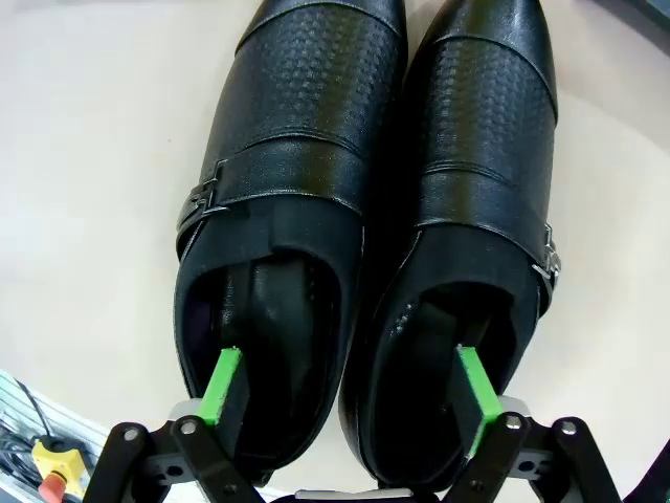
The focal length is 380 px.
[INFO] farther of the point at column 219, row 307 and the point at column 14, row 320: the point at column 14, row 320
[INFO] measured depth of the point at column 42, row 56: 18.2 cm
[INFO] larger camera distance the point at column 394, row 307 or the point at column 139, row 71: the point at column 139, row 71
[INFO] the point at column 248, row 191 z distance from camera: 11.9 cm
